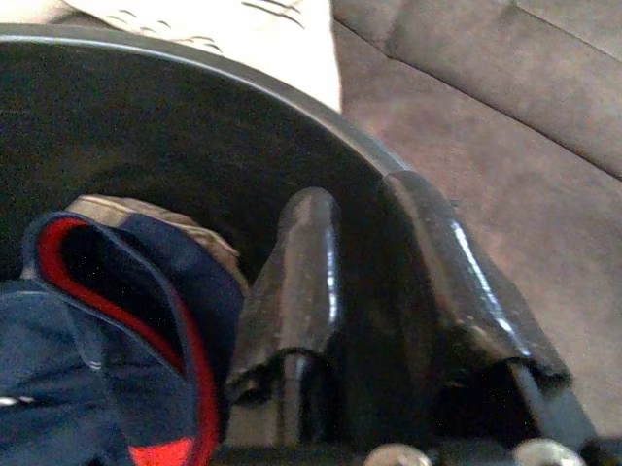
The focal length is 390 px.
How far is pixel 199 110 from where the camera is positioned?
0.164m

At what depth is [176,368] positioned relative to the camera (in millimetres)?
176

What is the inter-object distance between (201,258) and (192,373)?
0.057 metres

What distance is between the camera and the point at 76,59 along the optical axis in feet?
0.504

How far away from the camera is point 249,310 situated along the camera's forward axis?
6.4 centimetres

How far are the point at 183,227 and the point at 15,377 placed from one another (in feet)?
0.380

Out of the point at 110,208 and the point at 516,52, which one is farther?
the point at 516,52

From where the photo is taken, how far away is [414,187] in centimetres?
8.4

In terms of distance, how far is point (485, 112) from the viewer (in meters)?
0.657

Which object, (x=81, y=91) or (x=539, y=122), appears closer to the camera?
(x=81, y=91)

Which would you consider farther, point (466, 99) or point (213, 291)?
point (466, 99)

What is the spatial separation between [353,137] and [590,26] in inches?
23.51

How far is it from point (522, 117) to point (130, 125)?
24.48 inches

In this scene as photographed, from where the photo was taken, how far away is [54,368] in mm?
206

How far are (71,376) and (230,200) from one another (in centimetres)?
12.6

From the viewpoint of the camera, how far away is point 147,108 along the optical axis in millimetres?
168

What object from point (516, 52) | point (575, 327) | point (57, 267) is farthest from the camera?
point (516, 52)

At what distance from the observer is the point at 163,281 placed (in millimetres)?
181

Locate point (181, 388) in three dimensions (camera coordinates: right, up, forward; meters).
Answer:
(-0.057, -0.071, 0.172)

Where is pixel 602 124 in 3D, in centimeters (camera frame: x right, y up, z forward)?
(41.9, 14.9, 57.2)

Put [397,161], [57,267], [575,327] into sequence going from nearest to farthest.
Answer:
1. [397,161]
2. [57,267]
3. [575,327]

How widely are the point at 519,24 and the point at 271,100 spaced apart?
23.52 inches

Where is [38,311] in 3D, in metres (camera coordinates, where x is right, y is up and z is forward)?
(-0.139, -0.042, 0.199)
